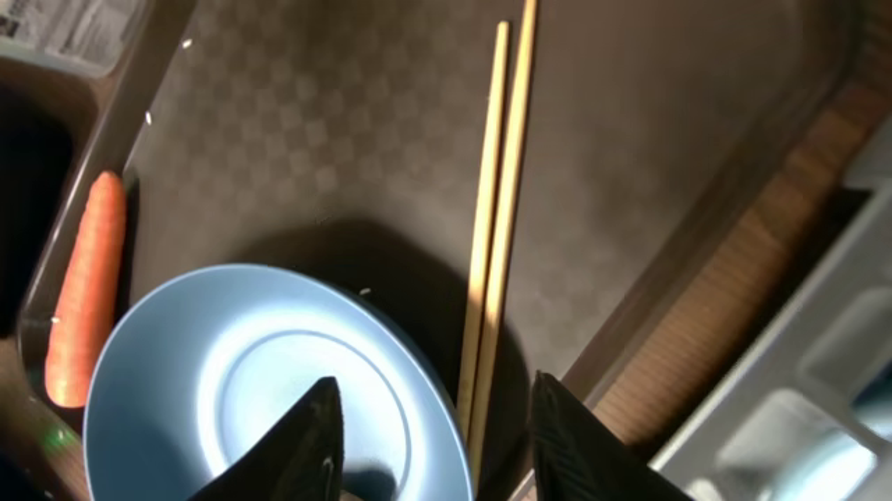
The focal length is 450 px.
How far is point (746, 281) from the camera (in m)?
0.191
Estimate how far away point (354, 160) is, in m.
0.231
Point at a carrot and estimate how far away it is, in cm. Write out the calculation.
Location: (85, 306)
Opposite edges: (64, 406), (115, 175)
Apparent size = sqrt((115 - 64)**2 + (406 - 175)**2) = 237 px
Physical size ~ 13.8 cm
Distance = focal length * physical size / apparent size = 450 * 13.8 / 237 = 26.2 cm
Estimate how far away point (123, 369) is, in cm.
22.7
